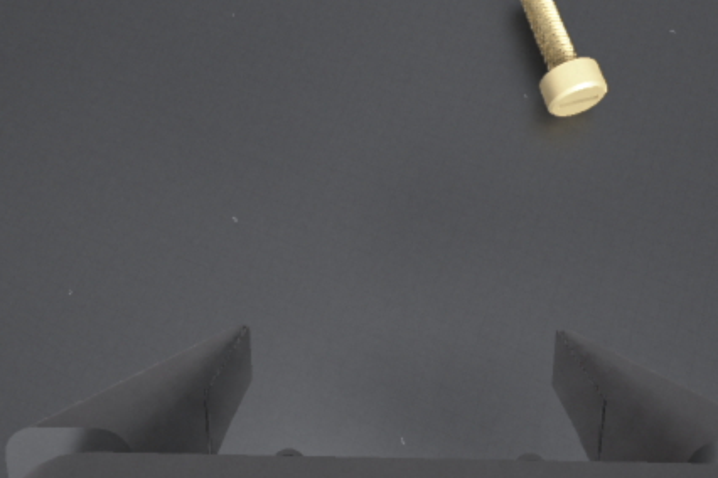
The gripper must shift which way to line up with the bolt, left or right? right
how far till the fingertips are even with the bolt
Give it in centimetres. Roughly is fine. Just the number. 14
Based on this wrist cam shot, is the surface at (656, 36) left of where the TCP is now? No.
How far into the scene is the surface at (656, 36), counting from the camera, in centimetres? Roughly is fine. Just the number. 29
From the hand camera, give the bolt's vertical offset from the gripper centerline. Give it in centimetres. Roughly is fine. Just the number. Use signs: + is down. -8
